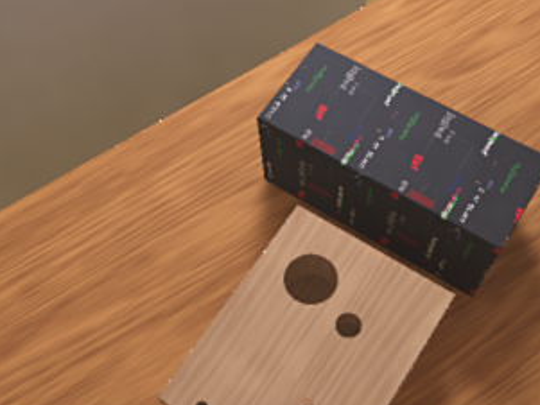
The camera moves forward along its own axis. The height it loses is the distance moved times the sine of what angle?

62 deg

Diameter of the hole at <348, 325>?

0.015m

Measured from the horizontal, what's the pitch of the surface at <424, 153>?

0 deg

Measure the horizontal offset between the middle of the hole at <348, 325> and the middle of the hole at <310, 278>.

0.035m

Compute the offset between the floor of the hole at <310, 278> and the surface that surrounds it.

0.034m

